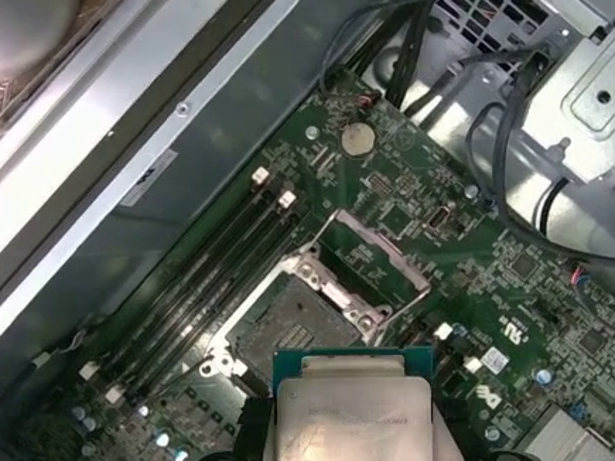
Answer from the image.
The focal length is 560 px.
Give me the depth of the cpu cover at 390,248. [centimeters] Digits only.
32.8
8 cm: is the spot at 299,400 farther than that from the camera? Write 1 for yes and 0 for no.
1
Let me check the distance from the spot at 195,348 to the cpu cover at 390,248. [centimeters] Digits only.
12.8
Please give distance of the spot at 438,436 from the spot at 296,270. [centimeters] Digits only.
18.7
